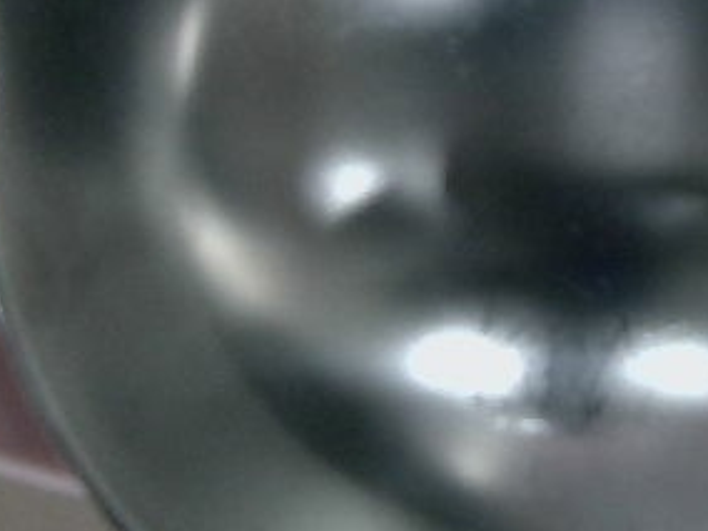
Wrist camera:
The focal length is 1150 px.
### Pixel (699,469) is how far from the camera in centimeters?
10.3 cm

### Tell me the distance from the camera to pixel (355,195). Measure in centimeters.
10.7 cm

### How far from the camera would you say pixel (26,46) is in centimeters?
9.9 cm

